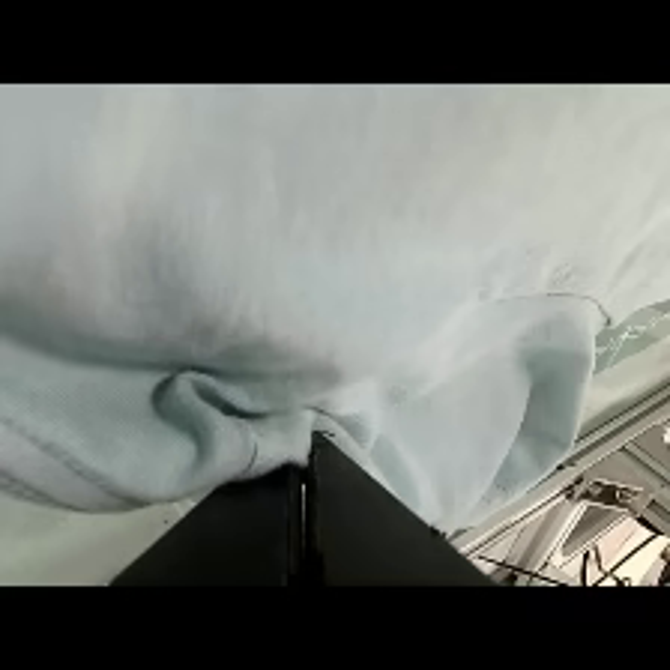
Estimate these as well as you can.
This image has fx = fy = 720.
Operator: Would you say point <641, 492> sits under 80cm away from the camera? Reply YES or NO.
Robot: YES
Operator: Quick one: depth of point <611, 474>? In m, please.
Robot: 0.370
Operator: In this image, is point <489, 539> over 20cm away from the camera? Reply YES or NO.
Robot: YES
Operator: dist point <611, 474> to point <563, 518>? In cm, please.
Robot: 6.7
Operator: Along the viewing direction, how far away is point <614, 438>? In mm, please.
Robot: 379
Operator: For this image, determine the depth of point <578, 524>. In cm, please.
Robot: 49.4
